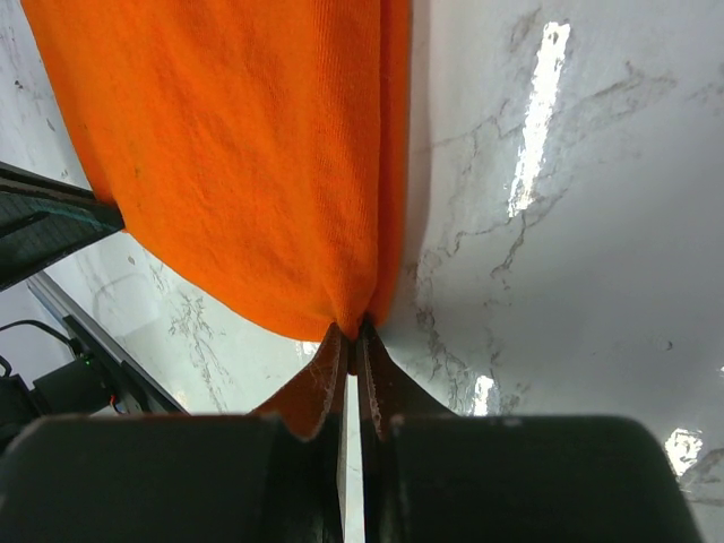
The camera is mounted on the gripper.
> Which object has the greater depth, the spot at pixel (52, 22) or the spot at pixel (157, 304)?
spot at pixel (157, 304)
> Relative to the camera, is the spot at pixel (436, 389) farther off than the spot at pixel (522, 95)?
Yes.
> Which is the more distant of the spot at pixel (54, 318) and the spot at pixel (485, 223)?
spot at pixel (54, 318)
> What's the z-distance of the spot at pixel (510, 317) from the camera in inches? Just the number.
4.3
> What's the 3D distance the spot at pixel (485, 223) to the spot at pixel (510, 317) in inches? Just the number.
1.0
